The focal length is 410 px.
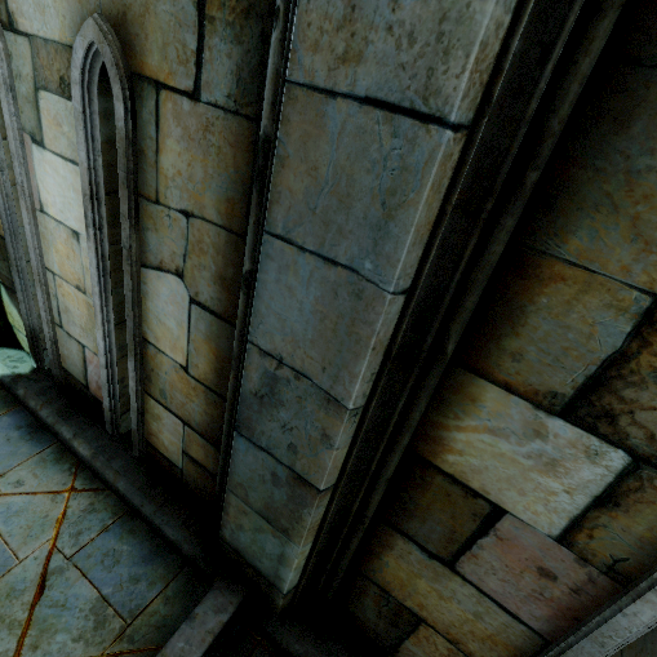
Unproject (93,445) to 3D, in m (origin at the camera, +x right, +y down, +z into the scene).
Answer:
(-1.66, 0.82, 2.88)

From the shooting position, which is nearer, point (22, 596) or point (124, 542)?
point (22, 596)

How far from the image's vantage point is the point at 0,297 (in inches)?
128

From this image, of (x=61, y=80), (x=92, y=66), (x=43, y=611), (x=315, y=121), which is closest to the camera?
(x=315, y=121)

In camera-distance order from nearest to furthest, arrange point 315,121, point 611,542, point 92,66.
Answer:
point 315,121
point 611,542
point 92,66

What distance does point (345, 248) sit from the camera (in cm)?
117

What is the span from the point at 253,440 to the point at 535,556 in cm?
112

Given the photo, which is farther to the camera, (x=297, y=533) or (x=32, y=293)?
(x=32, y=293)

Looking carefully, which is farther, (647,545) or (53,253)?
(53,253)

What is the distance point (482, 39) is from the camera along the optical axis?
0.82 metres

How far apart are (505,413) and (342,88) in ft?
3.48

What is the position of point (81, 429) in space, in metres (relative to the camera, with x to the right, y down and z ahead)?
(-1.79, 0.72, 2.96)

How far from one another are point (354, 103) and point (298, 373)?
87cm

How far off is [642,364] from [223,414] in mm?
1787

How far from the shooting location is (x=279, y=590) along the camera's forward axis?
2.19m

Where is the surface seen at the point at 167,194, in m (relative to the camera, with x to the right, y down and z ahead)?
(-0.71, -0.59, 1.76)

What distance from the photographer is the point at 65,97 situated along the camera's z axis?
1.86 meters

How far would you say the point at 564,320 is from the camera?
1.13 meters

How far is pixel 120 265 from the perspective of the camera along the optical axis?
2281mm

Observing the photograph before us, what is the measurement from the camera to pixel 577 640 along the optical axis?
1.49 meters

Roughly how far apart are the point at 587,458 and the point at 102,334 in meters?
2.49

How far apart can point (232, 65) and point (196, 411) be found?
5.64 ft

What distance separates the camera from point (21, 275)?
2.83 meters
